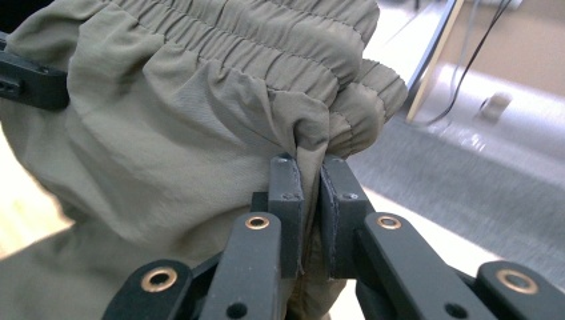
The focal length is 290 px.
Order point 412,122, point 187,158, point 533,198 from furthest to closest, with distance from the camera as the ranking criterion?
point 412,122 → point 533,198 → point 187,158

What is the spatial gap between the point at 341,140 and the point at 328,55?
3.0 cm

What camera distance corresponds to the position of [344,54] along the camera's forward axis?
0.322ft

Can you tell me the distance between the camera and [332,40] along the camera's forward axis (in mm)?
98

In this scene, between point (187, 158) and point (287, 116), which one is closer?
point (287, 116)

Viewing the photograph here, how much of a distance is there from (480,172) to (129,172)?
147.5 centimetres

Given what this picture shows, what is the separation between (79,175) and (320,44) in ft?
0.453

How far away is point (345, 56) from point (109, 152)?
106mm

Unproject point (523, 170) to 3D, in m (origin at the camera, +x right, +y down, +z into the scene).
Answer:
(1.073, 0.046, 1.279)

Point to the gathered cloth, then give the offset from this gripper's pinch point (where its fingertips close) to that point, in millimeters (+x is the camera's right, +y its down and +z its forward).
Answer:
(200, 114), offset (-41, -25, 4)

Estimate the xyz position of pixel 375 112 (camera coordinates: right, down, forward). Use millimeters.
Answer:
(33, -17, 102)

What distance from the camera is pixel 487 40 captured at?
118.4 centimetres

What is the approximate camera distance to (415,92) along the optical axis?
1422 mm

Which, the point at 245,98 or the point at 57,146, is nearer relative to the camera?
the point at 245,98

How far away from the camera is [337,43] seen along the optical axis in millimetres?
98

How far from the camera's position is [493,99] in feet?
4.596

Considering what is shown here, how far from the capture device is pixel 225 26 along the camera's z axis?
0.125m

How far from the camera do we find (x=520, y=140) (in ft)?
4.624
